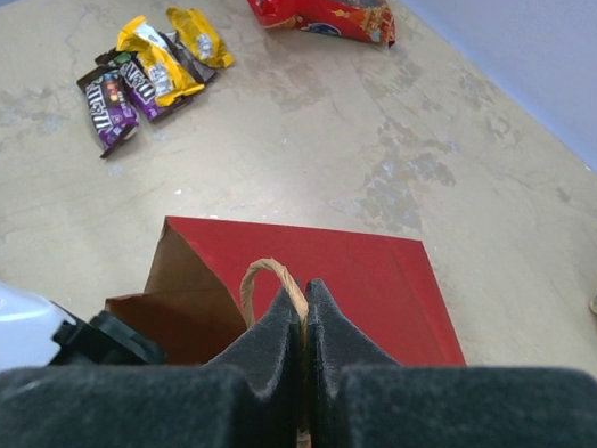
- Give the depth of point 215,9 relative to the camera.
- 68.5 cm.
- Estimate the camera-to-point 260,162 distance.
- 56.8 cm.
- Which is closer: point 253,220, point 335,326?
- Point 335,326.
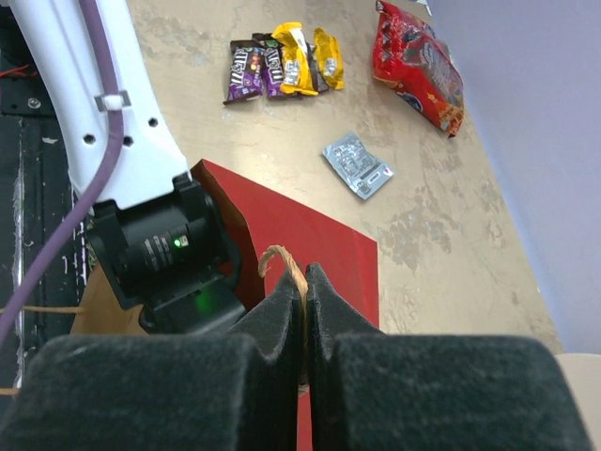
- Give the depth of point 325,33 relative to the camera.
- 65.5 cm.
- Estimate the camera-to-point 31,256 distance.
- 40.5 cm.
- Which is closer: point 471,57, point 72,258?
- Point 72,258.
